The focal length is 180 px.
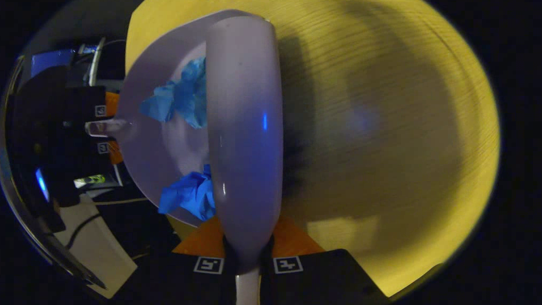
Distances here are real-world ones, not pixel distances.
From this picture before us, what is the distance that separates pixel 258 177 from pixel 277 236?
2.12 inches

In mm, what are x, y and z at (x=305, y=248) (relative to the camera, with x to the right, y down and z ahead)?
(23, 64, 85)

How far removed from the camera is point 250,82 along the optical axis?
65 millimetres

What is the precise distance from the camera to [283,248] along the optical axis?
86 millimetres

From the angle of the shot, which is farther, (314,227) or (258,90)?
(314,227)

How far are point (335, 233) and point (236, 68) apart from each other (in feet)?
0.59

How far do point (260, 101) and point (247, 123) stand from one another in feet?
0.04

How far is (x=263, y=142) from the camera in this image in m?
0.08

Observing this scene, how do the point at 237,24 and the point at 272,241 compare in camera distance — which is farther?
the point at 272,241

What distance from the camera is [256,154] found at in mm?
76

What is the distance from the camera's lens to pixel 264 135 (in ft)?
0.25

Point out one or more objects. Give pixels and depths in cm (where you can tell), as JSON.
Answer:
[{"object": "dark blue paper", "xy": [188, 196]}, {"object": "dustpan", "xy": [153, 132]}, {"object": "light blue paper", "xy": [174, 100]}, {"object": "broom", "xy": [243, 126], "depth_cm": 7.1}]

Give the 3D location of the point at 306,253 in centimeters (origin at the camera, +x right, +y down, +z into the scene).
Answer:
(2.3, 6.5, 8.1)

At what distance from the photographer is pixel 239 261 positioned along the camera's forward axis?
9.0 cm

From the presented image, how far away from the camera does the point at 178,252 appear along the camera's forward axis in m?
0.07

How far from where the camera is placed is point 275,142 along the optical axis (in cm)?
7.8

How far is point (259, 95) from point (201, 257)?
95mm

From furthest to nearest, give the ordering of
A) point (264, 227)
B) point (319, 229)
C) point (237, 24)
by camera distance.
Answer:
point (319, 229), point (264, 227), point (237, 24)
